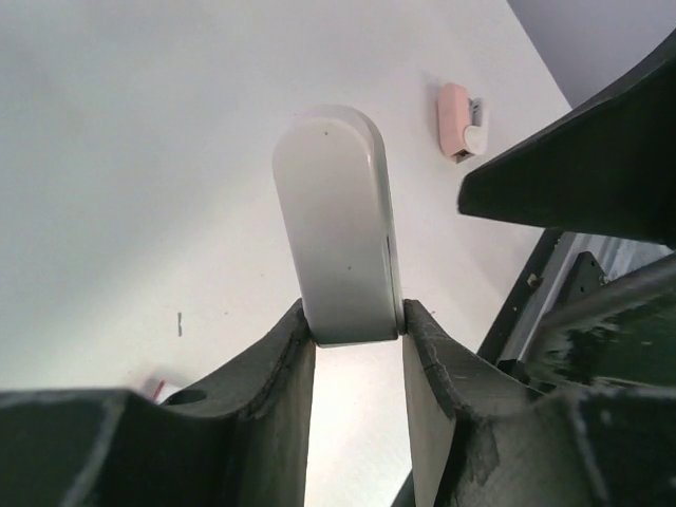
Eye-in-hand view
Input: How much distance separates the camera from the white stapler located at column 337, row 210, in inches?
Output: 4.0 inches
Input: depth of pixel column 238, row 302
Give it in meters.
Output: 0.264 meters
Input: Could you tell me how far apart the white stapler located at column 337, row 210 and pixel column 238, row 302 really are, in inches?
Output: 6.9 inches
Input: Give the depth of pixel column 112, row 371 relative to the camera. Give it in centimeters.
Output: 22.4 centimeters
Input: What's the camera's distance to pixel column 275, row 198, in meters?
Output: 0.290 meters
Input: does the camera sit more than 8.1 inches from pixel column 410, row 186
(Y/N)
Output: Y
